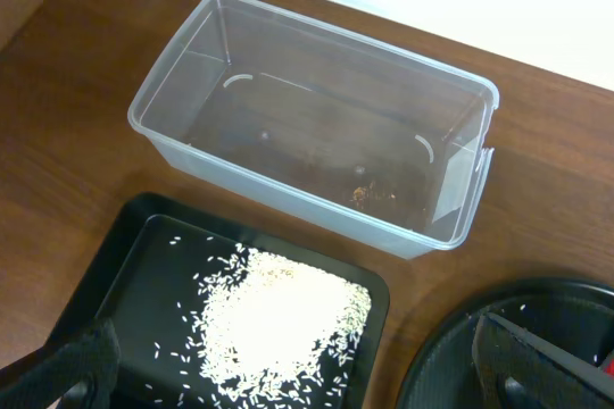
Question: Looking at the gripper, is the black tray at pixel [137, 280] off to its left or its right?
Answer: left

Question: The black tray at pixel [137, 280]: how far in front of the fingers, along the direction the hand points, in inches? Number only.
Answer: 9.0

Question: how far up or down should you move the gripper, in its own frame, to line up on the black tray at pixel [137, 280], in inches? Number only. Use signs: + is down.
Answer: 6.3

